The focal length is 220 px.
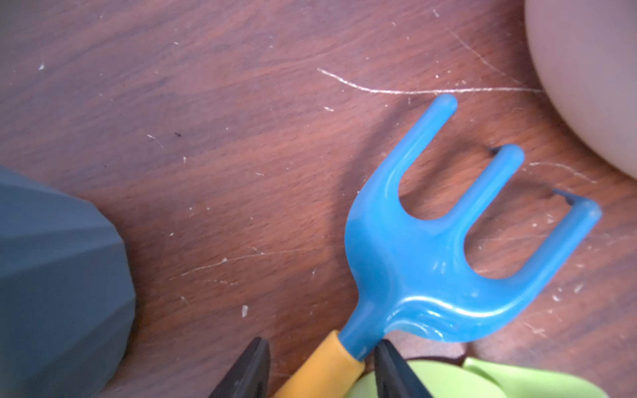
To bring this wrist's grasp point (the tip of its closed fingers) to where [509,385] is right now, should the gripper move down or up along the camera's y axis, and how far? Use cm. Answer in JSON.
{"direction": "down", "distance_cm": 1.8}

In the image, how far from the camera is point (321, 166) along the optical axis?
0.111 m

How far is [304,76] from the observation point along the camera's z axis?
0.116m

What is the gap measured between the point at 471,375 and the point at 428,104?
117mm

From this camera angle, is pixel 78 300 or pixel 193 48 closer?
pixel 78 300

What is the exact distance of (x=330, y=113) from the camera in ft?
0.373

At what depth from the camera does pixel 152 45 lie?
0.121 meters

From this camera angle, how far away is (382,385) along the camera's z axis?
80 mm

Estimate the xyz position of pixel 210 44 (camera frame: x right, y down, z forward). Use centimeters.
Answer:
(-5.8, -8.5, 12.0)

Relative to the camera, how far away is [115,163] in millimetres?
115

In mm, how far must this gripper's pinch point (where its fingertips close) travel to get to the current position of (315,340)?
8

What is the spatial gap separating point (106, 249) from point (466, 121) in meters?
0.176

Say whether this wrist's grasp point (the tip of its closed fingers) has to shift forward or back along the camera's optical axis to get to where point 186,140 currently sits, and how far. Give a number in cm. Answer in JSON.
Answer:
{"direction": "forward", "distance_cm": 2.0}

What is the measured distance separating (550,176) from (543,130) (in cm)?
2.1

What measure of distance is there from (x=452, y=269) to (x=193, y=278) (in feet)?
0.372

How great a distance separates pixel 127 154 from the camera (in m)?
0.116

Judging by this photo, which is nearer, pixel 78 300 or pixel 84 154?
pixel 78 300

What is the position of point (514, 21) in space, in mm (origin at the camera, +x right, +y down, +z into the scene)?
(99, -91, 113)

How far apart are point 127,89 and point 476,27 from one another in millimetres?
184

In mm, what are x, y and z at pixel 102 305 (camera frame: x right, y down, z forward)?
(-86, 34, 89)

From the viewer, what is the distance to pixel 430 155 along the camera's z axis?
10.9cm

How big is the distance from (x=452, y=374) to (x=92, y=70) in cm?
22.7

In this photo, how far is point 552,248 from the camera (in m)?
0.086

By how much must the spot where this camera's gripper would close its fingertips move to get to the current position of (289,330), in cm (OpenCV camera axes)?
(-1.3, 0.0, 0.8)
